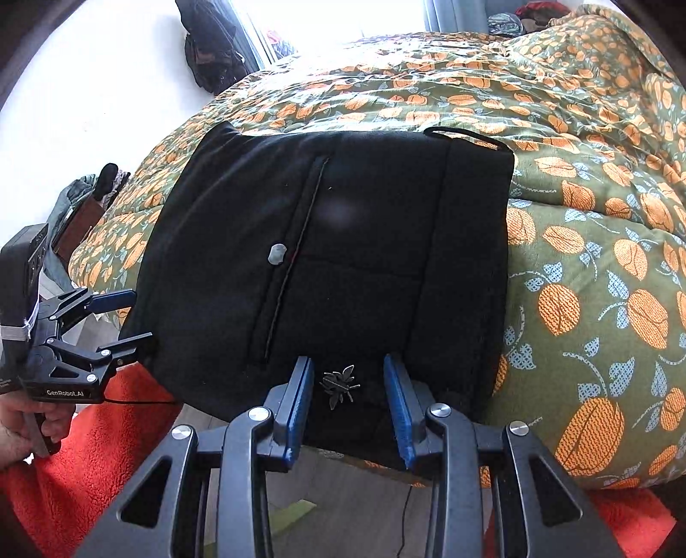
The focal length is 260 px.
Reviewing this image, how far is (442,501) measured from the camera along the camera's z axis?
4.4 centimetres

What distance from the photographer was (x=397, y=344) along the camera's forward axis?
113 millimetres

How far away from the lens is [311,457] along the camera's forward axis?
56.7cm

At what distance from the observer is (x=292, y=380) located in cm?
9.7

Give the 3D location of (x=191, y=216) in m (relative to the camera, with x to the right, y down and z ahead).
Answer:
(-0.106, -0.054, 0.151)

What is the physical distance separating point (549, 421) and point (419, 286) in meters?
0.096

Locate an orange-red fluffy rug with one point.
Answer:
(85, 464)

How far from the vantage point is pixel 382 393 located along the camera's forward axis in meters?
0.110

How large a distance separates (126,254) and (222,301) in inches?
11.44

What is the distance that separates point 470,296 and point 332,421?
0.085 meters

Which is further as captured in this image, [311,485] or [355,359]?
[311,485]

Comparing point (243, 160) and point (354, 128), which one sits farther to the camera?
point (354, 128)

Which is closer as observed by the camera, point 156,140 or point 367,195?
point 367,195

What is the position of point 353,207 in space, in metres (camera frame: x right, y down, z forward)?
(0.003, -0.044, 0.125)

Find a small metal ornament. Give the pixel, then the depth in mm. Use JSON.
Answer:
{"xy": [339, 385], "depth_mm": 114}

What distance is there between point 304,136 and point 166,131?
8.306 feet

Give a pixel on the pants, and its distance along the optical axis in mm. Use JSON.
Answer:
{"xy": [343, 241], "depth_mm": 124}

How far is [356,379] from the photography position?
113 mm

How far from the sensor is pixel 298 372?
10.2cm

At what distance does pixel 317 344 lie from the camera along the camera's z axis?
0.119 m
